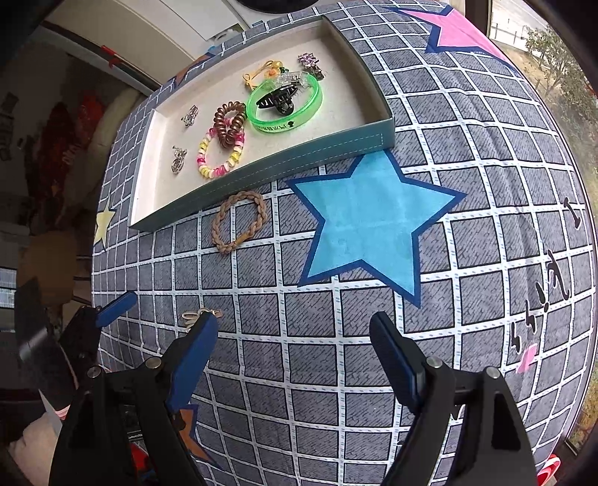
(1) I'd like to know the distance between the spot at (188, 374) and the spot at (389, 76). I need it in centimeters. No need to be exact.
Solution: They're about 27 centimeters apart.
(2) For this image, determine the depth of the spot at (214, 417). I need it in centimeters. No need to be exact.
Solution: Close to 19 centimeters.
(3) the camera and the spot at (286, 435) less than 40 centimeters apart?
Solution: yes
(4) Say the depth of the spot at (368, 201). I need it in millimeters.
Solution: The depth is 156 millimeters.
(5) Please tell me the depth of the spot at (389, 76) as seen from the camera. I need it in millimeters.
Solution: About 157 millimeters from the camera.
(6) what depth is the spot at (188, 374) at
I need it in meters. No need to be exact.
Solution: 0.08 meters, roughly.
